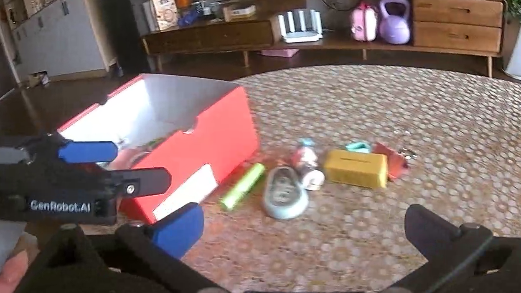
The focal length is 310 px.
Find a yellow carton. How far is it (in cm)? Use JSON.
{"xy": [348, 168], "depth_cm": 36.0}
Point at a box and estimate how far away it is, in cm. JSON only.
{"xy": [181, 136], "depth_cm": 33.7}
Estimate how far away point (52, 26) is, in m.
2.51
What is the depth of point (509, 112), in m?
0.46
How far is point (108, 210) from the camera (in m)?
0.15
